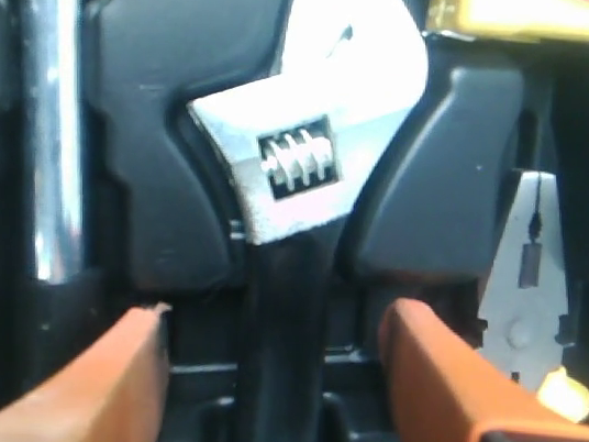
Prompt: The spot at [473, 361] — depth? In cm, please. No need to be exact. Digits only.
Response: 9

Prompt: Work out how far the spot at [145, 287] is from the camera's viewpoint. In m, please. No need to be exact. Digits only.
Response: 0.11

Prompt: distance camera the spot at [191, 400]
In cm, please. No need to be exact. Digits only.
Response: 13

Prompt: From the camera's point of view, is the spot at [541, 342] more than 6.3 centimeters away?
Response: yep

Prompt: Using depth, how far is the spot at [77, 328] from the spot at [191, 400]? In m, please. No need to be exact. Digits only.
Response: 0.03

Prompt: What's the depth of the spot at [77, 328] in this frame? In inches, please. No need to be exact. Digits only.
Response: 4

